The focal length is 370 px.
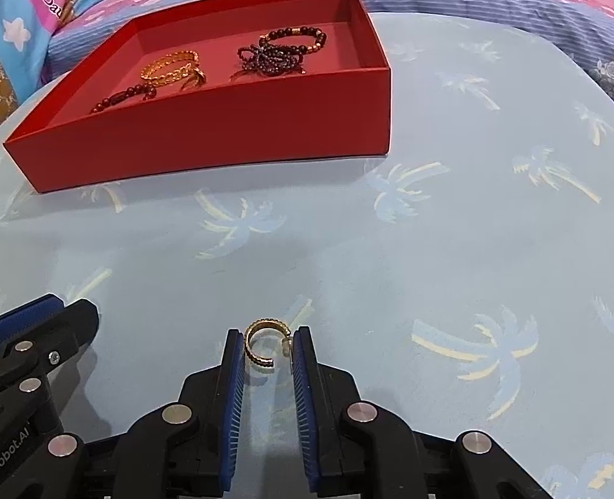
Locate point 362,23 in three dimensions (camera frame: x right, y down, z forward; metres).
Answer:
(0.043, -0.160, 0.231)

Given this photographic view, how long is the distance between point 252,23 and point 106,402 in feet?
1.194

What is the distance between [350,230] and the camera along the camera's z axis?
0.539 ft

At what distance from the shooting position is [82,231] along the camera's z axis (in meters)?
0.186

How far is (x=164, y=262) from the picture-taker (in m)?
0.165

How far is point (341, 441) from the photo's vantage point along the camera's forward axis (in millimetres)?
72

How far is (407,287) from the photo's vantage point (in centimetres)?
14.4

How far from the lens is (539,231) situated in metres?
0.151

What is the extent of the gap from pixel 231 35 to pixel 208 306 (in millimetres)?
318

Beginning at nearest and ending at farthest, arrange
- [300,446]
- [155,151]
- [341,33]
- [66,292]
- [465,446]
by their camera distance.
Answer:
[465,446], [300,446], [66,292], [155,151], [341,33]

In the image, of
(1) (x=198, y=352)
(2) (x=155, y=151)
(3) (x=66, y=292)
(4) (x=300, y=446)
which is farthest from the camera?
(2) (x=155, y=151)

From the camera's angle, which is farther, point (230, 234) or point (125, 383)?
point (230, 234)

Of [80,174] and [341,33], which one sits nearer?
[80,174]

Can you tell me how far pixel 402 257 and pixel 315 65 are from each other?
19.1 centimetres

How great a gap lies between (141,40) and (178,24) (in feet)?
0.160

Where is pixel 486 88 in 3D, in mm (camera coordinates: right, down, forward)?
(131, -114, 230)

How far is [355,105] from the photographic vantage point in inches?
6.59

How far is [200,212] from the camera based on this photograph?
18.1 centimetres

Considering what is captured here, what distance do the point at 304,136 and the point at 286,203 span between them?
3.6cm

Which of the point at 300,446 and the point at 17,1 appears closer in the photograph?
the point at 300,446

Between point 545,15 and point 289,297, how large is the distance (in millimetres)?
479

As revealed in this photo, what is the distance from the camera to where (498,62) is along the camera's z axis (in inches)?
10.14

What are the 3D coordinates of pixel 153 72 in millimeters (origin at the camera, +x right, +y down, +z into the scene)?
(-146, -174, 315)
